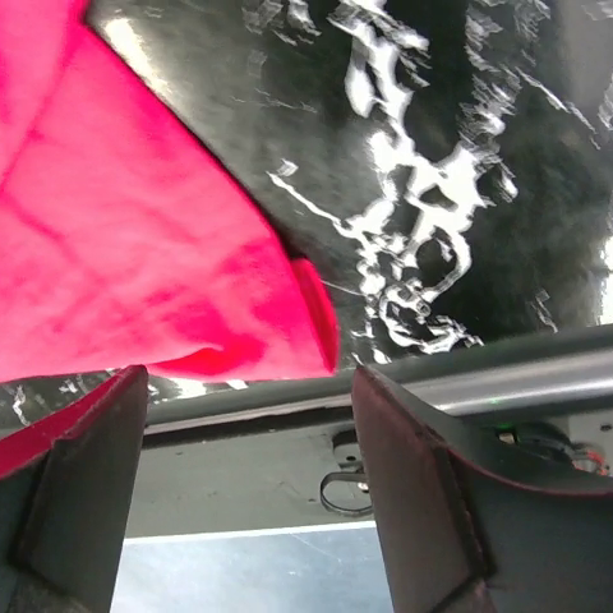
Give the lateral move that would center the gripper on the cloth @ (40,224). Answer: 0.099 m to the left.
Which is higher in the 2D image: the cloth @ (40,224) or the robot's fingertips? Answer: The cloth @ (40,224).
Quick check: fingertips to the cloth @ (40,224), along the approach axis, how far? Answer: 0.102 m.
